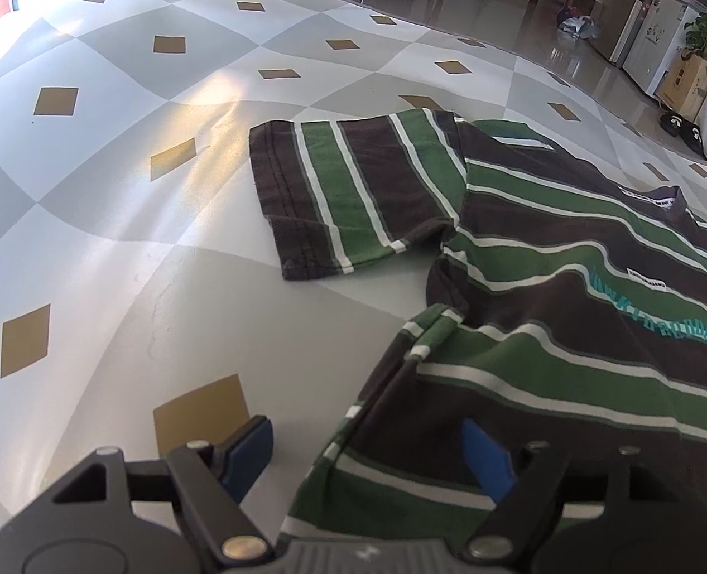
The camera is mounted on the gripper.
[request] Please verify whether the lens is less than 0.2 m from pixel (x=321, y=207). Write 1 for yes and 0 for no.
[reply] 0
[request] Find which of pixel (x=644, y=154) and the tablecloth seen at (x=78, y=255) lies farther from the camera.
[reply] Pixel (x=644, y=154), it's more distant.
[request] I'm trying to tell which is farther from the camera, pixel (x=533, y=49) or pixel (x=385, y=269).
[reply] Pixel (x=533, y=49) is more distant.
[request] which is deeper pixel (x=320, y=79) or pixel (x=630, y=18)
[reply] That's pixel (x=630, y=18).
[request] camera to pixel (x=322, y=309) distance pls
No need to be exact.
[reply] I'd estimate 0.21 m.
